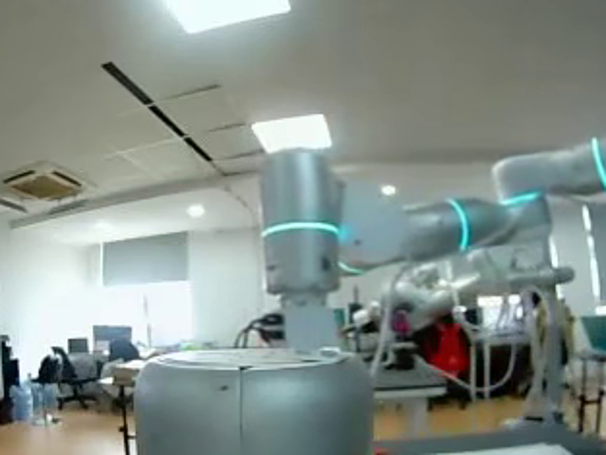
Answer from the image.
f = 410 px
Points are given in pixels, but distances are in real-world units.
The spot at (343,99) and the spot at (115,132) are 1.82 meters apart.
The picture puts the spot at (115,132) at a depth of 3.04 meters.
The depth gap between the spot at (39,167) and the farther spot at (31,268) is 1.28 meters.
